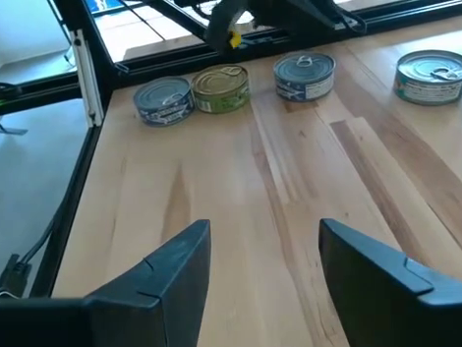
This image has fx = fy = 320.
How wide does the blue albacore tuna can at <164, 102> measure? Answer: Approximately 7.5 cm.
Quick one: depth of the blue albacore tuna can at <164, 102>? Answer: Approximately 44.1 cm.
